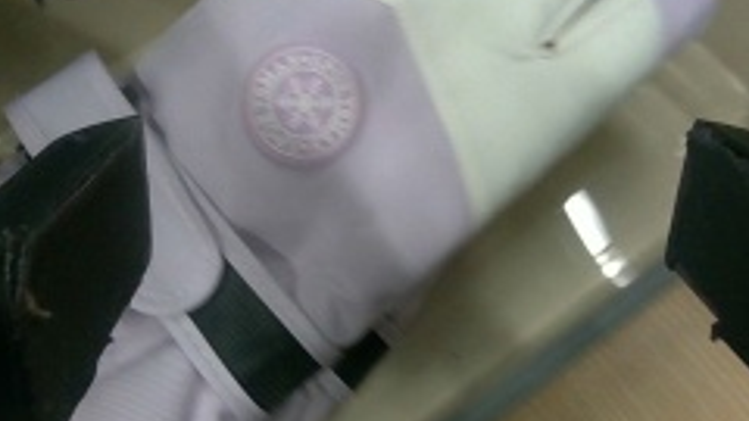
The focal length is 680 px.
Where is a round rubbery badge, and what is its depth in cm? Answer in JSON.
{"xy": [304, 88], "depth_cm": 16.5}
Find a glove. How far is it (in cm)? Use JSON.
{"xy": [419, 42], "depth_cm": 17.0}
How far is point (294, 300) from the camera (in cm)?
15.6
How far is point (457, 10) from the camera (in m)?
0.171
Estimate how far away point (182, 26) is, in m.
0.184
